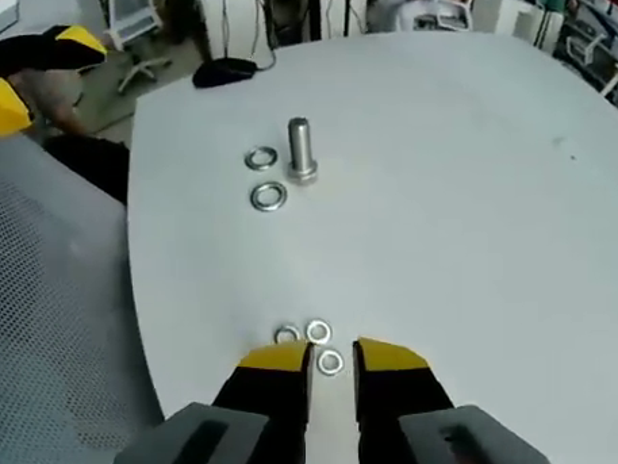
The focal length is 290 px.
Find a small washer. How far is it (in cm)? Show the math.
Location: (268, 195)
Edge pixels: (250, 196), (286, 196)
Apparent size = 286 - 250 = 36 px
Physical size ~ 3.4 cm
Distance from the camera = focal length * physical size / apparent size = 290 * 3.4 / 36 = 27.4 cm
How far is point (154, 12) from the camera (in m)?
1.67
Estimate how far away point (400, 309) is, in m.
0.20
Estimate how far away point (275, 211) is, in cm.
26.0
